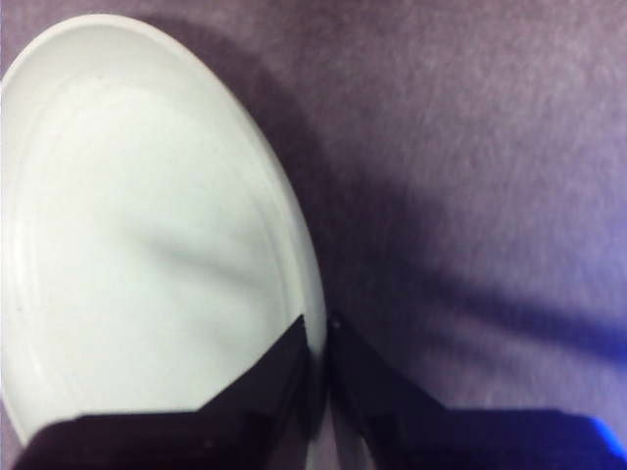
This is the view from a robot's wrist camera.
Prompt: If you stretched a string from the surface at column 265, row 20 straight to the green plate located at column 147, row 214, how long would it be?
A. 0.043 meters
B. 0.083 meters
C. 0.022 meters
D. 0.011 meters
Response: B.

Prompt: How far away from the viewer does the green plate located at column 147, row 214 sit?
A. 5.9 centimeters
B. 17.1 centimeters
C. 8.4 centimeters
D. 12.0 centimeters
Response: B.

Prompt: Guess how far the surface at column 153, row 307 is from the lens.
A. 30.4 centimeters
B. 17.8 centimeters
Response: B.

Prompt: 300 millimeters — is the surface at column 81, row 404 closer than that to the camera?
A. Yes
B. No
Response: A.

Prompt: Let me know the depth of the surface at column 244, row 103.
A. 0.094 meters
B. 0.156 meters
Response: B.

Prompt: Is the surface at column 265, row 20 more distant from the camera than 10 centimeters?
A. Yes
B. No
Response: A.

